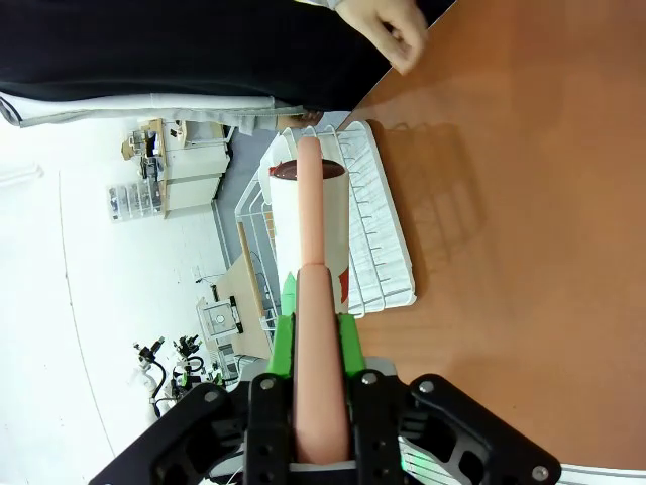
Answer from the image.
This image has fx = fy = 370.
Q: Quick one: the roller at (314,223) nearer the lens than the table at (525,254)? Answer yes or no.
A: yes
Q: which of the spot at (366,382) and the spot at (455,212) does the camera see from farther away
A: the spot at (455,212)
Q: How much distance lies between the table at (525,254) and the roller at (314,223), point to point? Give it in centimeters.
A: approximately 31.1 cm
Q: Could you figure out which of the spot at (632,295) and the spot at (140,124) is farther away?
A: the spot at (140,124)
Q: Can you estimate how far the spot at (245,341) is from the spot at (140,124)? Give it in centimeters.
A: approximately 366.5 cm
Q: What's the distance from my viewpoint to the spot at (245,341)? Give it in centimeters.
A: approximately 230.8 cm
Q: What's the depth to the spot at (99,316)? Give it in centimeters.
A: approximately 398.3 cm
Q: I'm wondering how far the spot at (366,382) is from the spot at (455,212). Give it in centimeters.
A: approximately 39.5 cm
